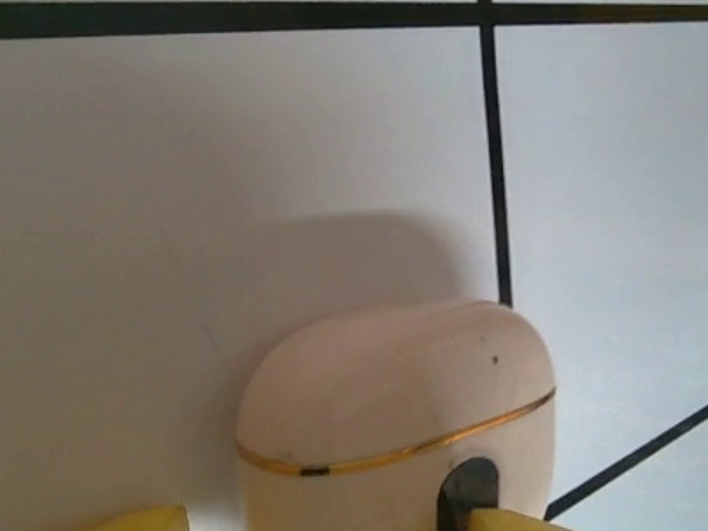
nearer the camera, the spot at x=514, y=35 or the spot at x=63, y=198 = the spot at x=63, y=198
nearer the camera, the spot at x=694, y=172 or the spot at x=198, y=0 = the spot at x=198, y=0
nearer the camera, the spot at x=67, y=42 or the spot at x=689, y=120 = the spot at x=67, y=42
sensor-to-spot at x=605, y=263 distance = 15.1 cm
the spot at x=198, y=0 → the spot at x=689, y=120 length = 12.5 cm
